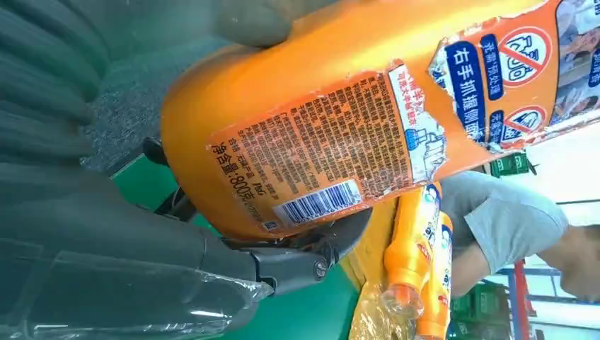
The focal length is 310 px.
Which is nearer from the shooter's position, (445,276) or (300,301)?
(300,301)

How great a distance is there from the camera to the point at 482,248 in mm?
695

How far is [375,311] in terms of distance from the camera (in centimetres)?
45.9

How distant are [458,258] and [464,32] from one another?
2.429 feet

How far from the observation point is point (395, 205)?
596 millimetres

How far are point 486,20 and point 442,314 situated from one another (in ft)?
1.926

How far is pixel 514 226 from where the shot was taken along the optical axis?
27.49 inches

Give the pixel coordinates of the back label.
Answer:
(339,127)

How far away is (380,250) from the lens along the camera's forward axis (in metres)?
0.510

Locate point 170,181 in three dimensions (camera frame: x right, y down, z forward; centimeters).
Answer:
(-10.3, 0.8, 24.2)

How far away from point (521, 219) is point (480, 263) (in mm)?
139

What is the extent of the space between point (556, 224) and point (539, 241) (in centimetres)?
5.1

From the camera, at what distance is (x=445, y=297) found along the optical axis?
565 mm

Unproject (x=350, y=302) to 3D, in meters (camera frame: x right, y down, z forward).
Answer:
(0.070, 0.181, 0.425)

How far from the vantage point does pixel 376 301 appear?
1.531ft

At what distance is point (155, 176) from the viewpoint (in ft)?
0.764

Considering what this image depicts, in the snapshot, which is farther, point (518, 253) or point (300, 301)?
point (518, 253)
